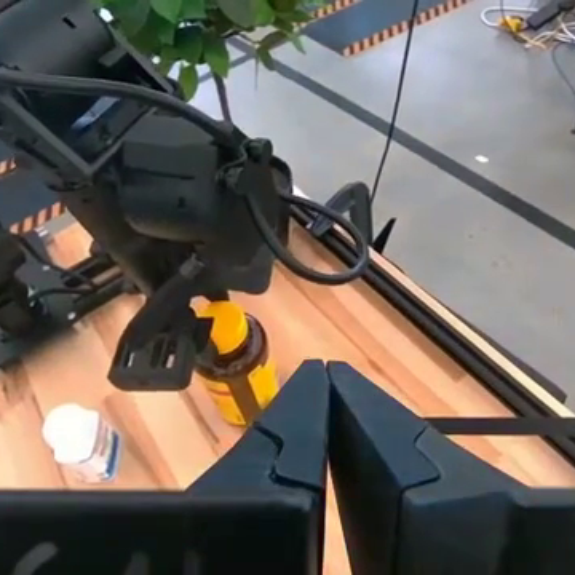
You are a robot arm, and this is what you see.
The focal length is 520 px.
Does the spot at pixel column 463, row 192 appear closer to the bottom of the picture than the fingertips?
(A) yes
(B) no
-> (B)
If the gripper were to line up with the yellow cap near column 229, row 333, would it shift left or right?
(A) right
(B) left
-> (B)
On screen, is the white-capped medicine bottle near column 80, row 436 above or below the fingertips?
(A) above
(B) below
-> (B)
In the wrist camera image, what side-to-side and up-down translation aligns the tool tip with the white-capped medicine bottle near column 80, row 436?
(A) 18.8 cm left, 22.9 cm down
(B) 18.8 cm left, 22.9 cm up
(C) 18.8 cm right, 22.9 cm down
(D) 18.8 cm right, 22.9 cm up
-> (A)
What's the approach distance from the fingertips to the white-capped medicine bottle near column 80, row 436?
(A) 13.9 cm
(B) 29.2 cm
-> (B)
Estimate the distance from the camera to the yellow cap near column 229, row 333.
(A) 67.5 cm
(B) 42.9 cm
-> (B)
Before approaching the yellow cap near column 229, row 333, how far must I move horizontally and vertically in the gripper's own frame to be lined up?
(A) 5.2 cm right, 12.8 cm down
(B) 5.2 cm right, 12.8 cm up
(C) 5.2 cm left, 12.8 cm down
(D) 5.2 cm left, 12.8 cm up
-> (C)
